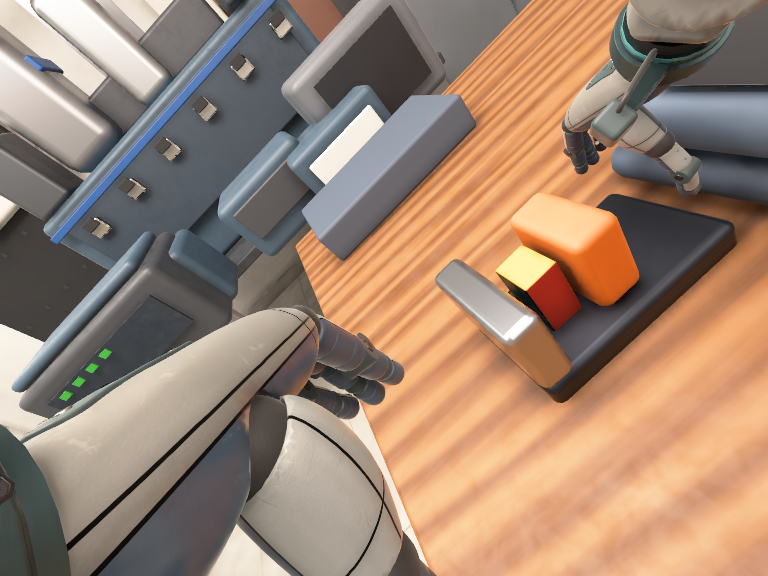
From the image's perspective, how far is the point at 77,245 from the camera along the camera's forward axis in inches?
60.78

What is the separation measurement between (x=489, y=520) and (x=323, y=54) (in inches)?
46.75

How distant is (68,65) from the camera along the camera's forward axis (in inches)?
78.41

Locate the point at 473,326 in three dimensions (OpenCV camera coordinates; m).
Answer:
(0.125, 0.054, 0.504)

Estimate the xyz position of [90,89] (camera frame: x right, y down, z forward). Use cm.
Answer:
(-167.2, -113.1, 206.5)

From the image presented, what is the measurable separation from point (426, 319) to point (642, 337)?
0.28 m

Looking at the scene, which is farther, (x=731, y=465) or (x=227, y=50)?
(x=227, y=50)

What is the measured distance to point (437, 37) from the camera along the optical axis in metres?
1.72

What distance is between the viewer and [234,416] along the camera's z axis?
0.230 feet

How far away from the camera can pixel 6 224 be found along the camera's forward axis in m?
2.14

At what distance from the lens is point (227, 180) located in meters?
1.60

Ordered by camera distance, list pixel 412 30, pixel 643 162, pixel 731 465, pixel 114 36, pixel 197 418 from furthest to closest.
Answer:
pixel 114 36 → pixel 412 30 → pixel 643 162 → pixel 731 465 → pixel 197 418

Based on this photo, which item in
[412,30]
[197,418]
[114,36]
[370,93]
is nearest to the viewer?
[197,418]

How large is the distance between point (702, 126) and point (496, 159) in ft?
1.27

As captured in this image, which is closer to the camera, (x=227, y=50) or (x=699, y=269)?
(x=699, y=269)

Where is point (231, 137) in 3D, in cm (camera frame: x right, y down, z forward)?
(-64.5, -63.6, 153.3)

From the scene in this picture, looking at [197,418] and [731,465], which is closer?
[197,418]

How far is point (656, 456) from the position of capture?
0.30 metres

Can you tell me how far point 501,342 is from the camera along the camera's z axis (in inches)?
12.24

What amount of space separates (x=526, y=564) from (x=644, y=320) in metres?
0.25

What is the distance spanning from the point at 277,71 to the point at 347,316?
49.94 inches

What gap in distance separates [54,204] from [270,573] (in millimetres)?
1696

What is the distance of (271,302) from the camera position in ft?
9.71
